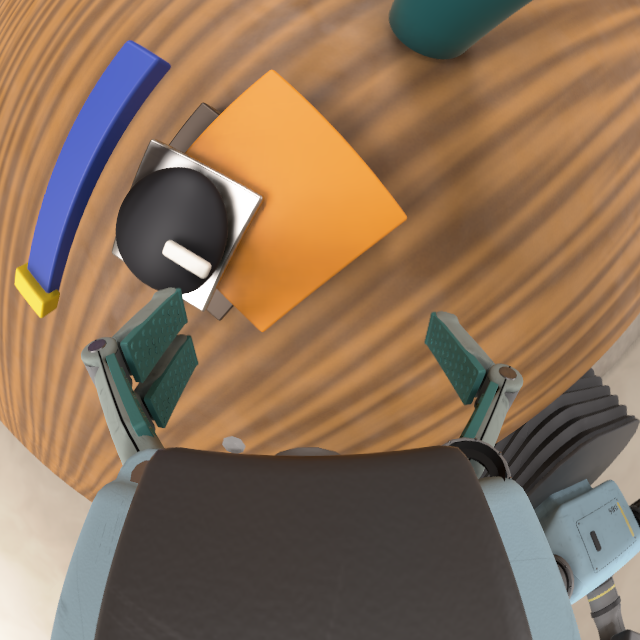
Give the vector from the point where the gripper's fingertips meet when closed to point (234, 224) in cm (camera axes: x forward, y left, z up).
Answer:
(0.1, 3.9, 5.3)

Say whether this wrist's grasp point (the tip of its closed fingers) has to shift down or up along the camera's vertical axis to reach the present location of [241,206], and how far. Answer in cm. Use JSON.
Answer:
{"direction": "up", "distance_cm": 6.1}

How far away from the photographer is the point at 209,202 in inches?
4.50

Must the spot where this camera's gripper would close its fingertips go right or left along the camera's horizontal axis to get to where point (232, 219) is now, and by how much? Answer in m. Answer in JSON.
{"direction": "left", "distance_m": 0.040}

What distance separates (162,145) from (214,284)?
0.09 meters

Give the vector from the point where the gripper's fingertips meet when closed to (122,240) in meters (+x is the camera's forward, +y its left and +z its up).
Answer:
(-0.013, 0.102, 0.047)

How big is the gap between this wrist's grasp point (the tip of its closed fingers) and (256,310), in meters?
0.04

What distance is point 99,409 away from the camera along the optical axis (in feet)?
1.06

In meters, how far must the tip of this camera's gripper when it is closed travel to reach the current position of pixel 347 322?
0.11

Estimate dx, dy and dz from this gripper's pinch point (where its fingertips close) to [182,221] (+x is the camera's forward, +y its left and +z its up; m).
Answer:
(-0.020, 0.059, 0.050)

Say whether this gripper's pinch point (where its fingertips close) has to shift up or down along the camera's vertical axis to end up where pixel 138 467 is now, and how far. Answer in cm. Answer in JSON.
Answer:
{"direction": "down", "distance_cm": 2.4}

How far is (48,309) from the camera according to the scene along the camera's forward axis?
10.7 cm

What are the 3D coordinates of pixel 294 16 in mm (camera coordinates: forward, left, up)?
(118, 19, 230)

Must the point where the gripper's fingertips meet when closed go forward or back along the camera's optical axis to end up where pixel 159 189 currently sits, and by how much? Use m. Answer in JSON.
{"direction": "back", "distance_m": 0.025}

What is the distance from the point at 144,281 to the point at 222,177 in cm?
7.0

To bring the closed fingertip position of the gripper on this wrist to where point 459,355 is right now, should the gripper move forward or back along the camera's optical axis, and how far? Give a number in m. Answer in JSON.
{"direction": "back", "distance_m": 0.029}

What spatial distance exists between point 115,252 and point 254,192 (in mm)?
100

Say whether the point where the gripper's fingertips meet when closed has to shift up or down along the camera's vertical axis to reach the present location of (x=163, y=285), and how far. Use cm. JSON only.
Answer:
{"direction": "up", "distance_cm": 2.2}

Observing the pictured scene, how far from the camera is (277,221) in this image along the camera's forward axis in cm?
13.8

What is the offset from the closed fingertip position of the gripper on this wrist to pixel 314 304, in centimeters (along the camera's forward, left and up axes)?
(9.9, -0.1, 1.7)
